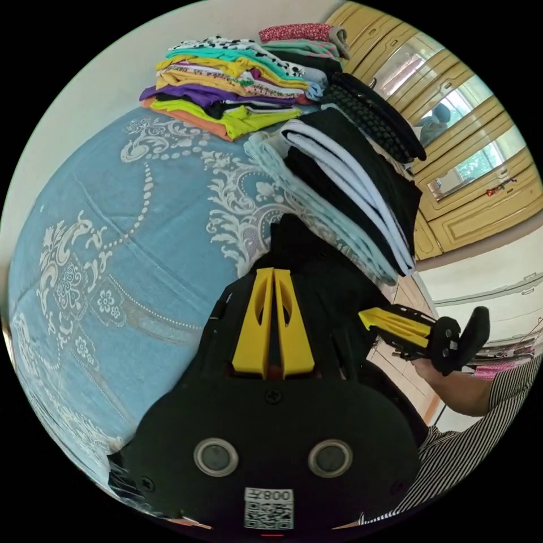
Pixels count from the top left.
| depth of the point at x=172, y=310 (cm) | 22.4 |
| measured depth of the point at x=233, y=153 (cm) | 31.2 |
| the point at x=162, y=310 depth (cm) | 21.9 |
